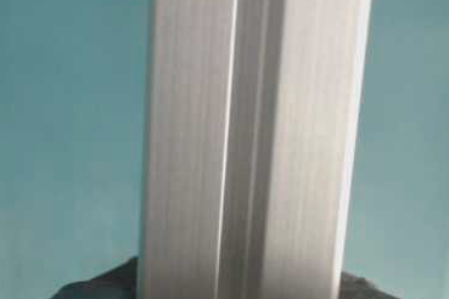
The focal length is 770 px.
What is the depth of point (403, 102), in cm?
49.3
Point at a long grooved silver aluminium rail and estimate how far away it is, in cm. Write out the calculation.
Position in the image: (261, 27)
Edge pixels: (143, 218), (344, 228)
Span in pixels = √((344 - 143)² + (228 - 218)²) = 201 px
Real span ≈ 2.9 cm
Distance from the camera = focal length × real span / span in pixels = 770 × 2.9 / 201 = 11.1 cm
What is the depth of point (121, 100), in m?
0.486
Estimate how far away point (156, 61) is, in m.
0.107
